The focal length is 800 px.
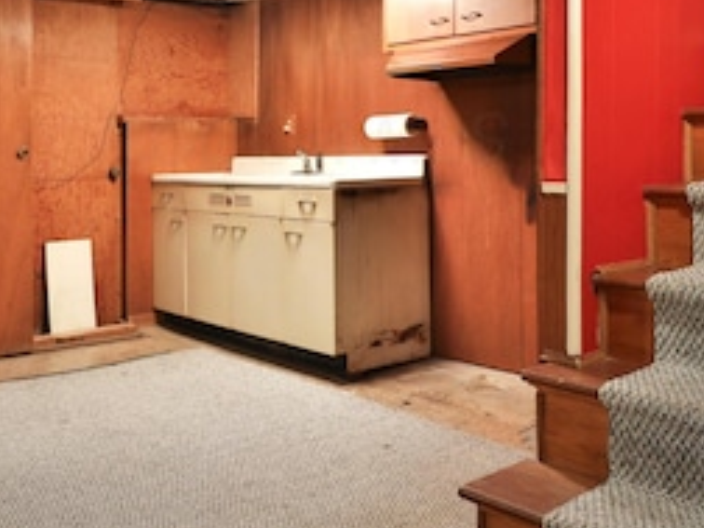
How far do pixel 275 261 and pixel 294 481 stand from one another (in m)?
1.66

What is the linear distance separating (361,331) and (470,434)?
3.14ft

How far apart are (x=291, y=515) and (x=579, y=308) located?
1.19 metres

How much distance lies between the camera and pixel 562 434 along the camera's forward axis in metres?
1.93

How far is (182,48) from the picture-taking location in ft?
17.8

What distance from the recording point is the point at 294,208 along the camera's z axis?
13.9 feet

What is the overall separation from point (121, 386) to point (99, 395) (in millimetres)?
150

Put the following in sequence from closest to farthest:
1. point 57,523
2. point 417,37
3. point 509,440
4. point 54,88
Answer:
point 57,523
point 509,440
point 417,37
point 54,88

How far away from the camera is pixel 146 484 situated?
115 inches

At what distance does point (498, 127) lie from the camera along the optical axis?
410cm

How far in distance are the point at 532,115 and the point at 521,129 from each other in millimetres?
92

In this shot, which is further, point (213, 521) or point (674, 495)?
point (213, 521)

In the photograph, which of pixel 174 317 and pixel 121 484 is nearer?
pixel 121 484

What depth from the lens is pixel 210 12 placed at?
5.51 metres

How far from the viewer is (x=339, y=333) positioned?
4112 mm

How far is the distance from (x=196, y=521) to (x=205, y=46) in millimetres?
3753

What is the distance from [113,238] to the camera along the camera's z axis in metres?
5.25

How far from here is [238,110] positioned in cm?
562

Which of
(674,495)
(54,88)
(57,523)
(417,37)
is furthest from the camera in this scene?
(54,88)

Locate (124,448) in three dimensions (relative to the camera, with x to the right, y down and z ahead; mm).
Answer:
(-894, 696, 3263)

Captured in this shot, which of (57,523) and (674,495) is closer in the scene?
(674,495)

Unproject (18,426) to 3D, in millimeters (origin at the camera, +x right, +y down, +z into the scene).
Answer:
(-1420, 663, 3517)

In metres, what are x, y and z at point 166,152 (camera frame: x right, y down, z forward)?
(-1.27, -0.78, 5.39)
